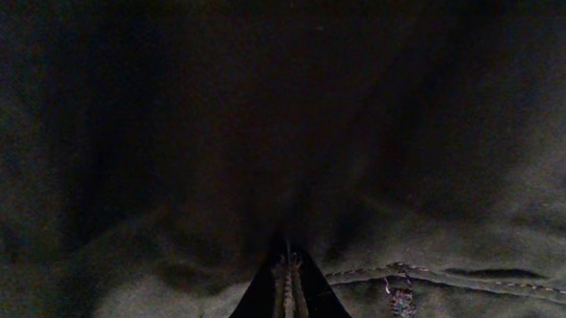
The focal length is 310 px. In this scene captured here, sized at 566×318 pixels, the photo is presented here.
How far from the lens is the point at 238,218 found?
9.0 centimetres

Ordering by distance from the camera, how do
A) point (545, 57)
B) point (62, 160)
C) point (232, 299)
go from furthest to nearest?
point (232, 299) → point (62, 160) → point (545, 57)

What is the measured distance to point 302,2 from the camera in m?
0.061

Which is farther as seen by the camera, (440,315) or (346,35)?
(440,315)

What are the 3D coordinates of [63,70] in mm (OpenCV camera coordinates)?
(-50, -20, 71)

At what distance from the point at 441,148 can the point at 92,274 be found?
0.113 m

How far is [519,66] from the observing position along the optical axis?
2.51 inches

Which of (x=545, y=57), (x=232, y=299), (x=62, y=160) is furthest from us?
(x=232, y=299)

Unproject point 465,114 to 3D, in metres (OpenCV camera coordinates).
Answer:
(0.042, -0.010, 0.070)

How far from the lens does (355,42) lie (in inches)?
2.53

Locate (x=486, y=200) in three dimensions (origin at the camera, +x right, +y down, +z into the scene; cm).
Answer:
(5.4, 1.1, 8.2)

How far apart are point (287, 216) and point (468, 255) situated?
0.185 ft

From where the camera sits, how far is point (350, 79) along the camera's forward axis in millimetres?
68

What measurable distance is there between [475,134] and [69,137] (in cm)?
10.1

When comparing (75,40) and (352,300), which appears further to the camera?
(352,300)

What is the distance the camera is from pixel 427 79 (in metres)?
0.067

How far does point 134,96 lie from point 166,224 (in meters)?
0.040

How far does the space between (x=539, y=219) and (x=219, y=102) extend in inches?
3.57

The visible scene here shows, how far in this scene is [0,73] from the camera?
2.85 inches

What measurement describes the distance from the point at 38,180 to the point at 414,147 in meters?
0.101

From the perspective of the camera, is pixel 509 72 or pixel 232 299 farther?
pixel 232 299

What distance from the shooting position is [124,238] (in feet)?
0.317

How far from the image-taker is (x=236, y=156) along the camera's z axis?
0.079 metres
